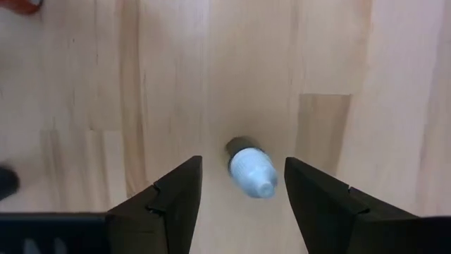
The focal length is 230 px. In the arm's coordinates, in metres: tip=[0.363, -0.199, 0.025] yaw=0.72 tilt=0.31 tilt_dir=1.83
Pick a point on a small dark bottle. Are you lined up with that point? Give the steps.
Small dark bottle: pixel (251, 167)
Spot straight below the gripper: (248, 168)
Gap right in the image ≈ -0.004 m
Gap up in the image ≈ 0.006 m
Image right, in the arm's axes = (cos(yaw), sin(yaw)) = (cos(0.72), sin(0.72)) = (0.752, 0.659)
Image up, in the arm's axes = (-sin(yaw), cos(yaw)) = (-0.659, 0.752)
Move = gap right × image right + gap up × image up = -0.004 × (0.752, 0.659) + 0.006 × (-0.659, 0.752) = (-0.007, 0.002) m
New position = tip + move = (0.363, -0.199) + (-0.007, 0.002) = (0.356, -0.197) m
Length of the move = √((-0.007)² + 0.002²) = 0.007 m
Lined up (within 0.02 m)? 0.007 < 0.02, so yes
